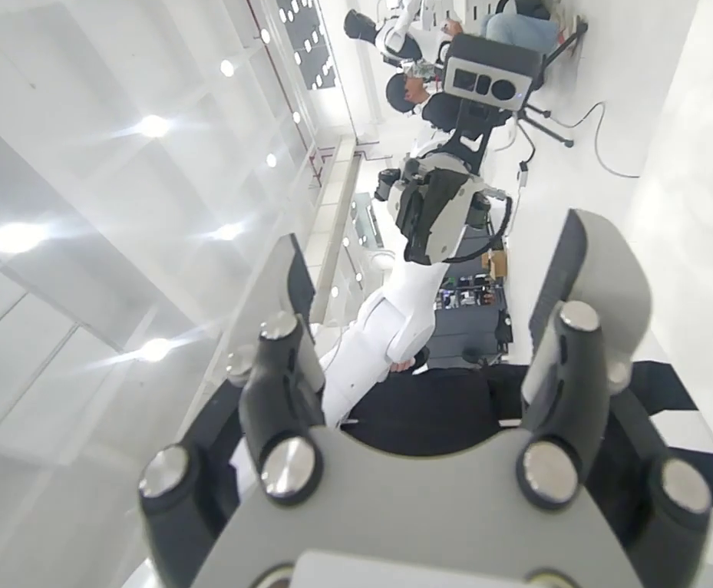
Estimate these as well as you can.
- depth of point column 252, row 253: 563 centimeters
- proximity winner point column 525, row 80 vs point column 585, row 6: point column 525, row 80
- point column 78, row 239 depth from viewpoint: 392 centimeters
